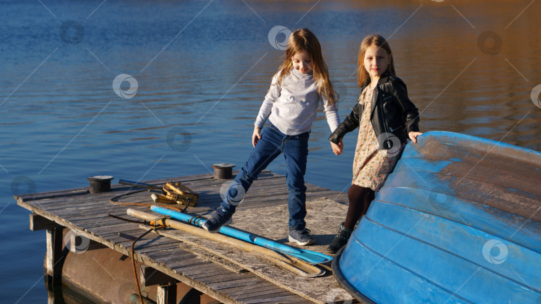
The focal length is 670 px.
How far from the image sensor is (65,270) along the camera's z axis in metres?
7.75

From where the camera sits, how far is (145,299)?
6379mm

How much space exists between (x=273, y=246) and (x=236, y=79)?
60.0 feet

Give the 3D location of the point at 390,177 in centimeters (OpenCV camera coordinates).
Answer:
(84, 18, 475)

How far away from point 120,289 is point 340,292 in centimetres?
305

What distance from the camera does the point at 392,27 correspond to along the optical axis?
1690 inches

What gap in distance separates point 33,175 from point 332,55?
19.2m

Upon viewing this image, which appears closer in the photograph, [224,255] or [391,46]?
[224,255]

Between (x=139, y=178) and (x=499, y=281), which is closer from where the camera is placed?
(x=499, y=281)

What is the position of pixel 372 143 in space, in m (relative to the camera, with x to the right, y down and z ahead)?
(0.76, -0.07, 5.00)

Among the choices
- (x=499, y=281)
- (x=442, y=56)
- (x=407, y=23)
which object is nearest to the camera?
(x=499, y=281)

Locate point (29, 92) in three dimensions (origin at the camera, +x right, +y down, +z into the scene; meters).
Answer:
(-7.47, -1.85, 20.92)

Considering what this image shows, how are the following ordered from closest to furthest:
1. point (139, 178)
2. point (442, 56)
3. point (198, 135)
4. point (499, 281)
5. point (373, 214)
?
point (499, 281) < point (373, 214) < point (139, 178) < point (198, 135) < point (442, 56)

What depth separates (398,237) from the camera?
4230 millimetres

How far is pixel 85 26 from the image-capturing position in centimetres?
4975

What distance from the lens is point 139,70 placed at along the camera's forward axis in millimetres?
25906

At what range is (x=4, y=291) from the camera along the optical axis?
769cm

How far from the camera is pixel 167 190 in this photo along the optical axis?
7332 millimetres

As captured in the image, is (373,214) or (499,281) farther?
(373,214)

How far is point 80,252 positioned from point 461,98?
14336 mm

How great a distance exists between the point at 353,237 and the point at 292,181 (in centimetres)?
95

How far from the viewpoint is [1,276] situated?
805 cm

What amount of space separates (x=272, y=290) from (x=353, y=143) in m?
9.47
